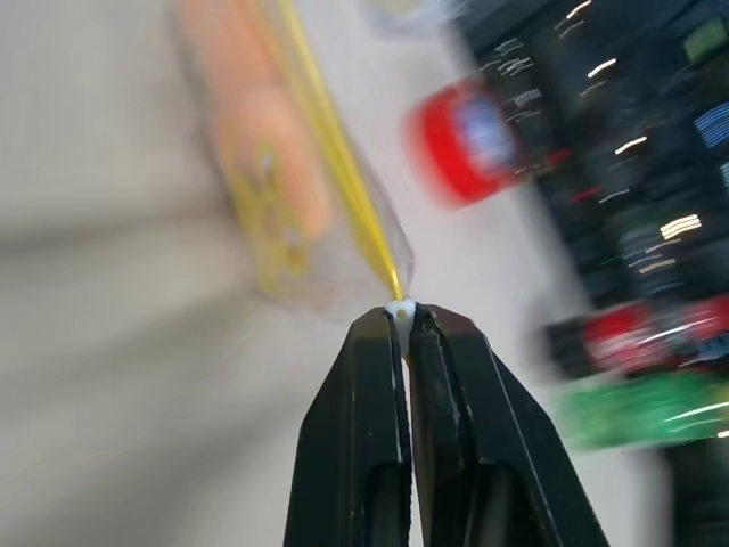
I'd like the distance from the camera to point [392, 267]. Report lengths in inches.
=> Roughly 4.2 in.
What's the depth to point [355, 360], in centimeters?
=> Roughly 7.4 cm.
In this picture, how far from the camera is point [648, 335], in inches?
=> Roughly 15.5 in.
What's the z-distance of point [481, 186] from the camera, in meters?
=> Roughly 0.400 m.
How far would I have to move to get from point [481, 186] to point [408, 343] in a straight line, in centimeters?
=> Roughly 34.4 cm.
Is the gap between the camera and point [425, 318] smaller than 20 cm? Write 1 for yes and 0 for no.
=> 1
